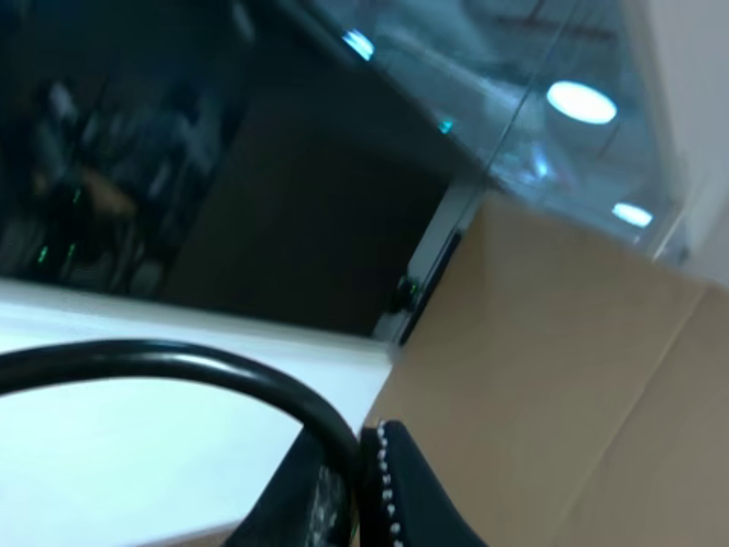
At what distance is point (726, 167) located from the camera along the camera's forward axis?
7.894ft

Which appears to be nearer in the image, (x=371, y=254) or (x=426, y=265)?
(x=371, y=254)

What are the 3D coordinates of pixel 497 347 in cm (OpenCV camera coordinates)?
(24.7, 13.7, 92.1)

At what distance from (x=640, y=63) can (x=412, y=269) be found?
2.947ft

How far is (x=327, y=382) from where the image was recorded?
3.008ft

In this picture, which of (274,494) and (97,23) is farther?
(97,23)

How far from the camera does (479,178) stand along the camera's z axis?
1.040m

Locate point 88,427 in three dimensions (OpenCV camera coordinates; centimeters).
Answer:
(-33.9, 19.0, 59.7)

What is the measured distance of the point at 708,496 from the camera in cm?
70.4

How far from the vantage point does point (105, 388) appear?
588mm

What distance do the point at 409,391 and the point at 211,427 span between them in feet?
1.391

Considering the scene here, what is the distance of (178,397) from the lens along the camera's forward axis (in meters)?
0.676

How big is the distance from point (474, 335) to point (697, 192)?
75.67 inches

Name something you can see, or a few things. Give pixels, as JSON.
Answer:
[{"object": "black cable", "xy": [94, 365]}]

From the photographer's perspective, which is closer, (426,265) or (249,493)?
(249,493)

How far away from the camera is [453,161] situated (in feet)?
3.263

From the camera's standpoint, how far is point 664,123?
1605 mm

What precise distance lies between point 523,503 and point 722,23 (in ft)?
5.064
